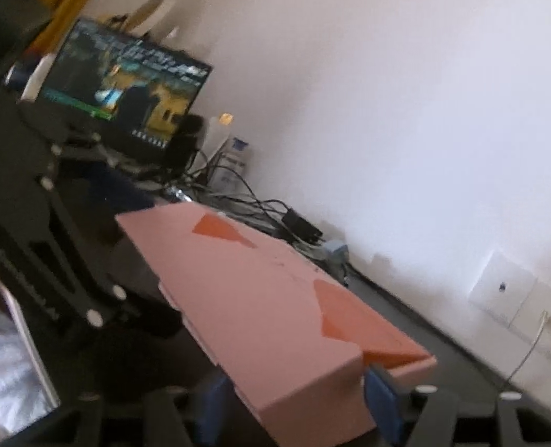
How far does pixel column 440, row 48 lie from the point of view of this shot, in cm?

~64.9 cm.

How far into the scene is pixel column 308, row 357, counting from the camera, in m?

~0.139 m.

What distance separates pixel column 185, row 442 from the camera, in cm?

~6.6 cm.

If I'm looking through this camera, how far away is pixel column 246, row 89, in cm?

~92.6 cm.

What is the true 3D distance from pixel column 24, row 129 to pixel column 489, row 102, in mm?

~669 mm.

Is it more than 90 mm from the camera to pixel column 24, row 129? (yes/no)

Yes.

